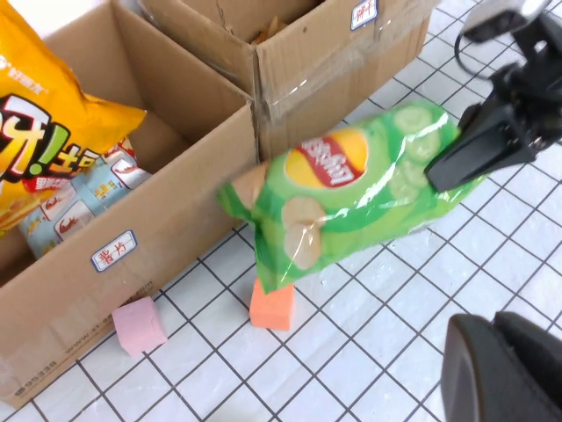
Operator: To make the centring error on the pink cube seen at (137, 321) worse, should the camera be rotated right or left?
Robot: right
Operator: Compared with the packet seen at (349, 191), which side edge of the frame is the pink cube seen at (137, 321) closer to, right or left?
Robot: left
